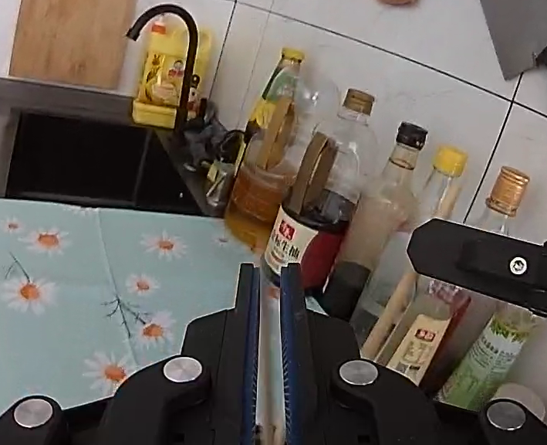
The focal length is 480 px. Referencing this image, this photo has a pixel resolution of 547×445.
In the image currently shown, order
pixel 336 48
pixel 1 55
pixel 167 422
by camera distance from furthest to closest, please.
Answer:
pixel 1 55
pixel 336 48
pixel 167 422

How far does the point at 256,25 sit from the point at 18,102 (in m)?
0.543

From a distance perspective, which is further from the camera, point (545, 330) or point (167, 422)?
point (545, 330)

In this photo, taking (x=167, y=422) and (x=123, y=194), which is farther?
(x=123, y=194)

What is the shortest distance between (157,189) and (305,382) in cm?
91.2

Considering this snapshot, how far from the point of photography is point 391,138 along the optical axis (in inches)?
22.97

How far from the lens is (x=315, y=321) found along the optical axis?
0.340ft

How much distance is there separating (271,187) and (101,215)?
238mm

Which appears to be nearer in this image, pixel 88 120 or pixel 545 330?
pixel 545 330

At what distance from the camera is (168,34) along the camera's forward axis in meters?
0.965

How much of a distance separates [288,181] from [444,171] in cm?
24.1

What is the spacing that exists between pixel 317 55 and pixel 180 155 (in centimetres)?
34.6

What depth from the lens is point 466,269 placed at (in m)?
0.139

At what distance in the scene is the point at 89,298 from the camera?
471 mm

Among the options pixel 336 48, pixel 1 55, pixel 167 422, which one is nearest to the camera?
pixel 167 422

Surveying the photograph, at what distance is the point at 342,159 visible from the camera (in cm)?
54.9

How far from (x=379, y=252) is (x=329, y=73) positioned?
328 millimetres

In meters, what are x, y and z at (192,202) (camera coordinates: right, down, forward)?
(-0.133, -0.031, 0.777)

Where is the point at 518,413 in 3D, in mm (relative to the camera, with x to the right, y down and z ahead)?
(39, 32, 66)

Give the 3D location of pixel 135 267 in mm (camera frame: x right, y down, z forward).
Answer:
(-163, 56, 550)

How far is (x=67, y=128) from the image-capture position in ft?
3.046

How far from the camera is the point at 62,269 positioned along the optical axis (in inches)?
19.52

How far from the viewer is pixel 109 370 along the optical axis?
39.5 cm
